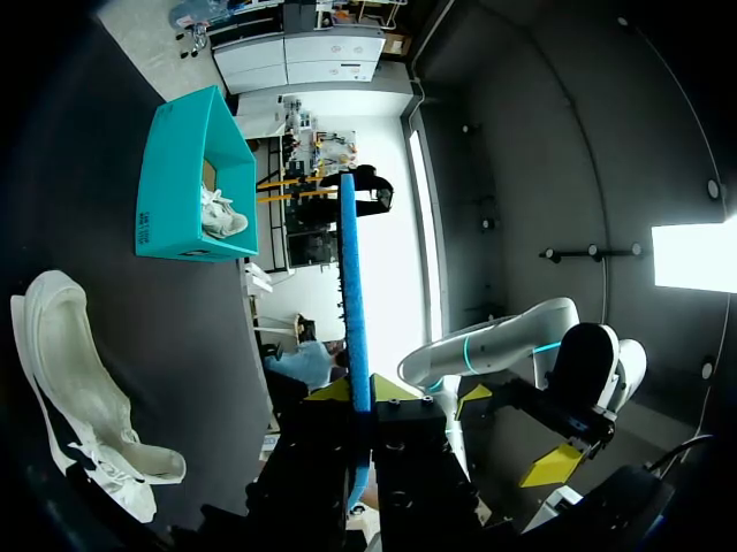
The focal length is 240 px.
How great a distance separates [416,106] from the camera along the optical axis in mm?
2943

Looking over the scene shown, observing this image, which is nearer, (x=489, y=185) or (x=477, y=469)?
(x=489, y=185)

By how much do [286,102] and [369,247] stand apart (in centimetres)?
231.9

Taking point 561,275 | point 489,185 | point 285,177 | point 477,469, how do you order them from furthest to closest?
point 477,469 → point 489,185 → point 285,177 → point 561,275

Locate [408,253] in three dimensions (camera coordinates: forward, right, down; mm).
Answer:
(3394, 595, -400)

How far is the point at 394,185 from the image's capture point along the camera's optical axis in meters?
3.320

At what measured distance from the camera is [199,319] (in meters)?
0.478

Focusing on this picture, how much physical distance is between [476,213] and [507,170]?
0.837m

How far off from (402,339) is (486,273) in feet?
5.069

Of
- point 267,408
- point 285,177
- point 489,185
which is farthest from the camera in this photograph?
point 489,185

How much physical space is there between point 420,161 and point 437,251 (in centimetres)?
123.7

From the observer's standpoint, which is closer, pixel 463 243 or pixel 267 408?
pixel 267 408

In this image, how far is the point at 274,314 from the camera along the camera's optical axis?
9.913ft

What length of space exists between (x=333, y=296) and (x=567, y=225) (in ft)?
9.421

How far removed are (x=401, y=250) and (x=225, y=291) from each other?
2.895 metres

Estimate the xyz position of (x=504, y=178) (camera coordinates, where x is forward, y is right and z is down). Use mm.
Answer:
(2467, 1720, -1278)

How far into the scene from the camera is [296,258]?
2724 mm

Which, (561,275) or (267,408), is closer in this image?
(267,408)

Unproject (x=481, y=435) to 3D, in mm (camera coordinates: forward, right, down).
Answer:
(3149, 1942, 2577)

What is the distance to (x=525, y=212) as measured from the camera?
7.393 feet

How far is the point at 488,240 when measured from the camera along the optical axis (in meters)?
3.021

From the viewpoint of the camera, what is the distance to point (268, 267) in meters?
2.968

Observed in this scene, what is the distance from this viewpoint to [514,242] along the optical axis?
2538mm
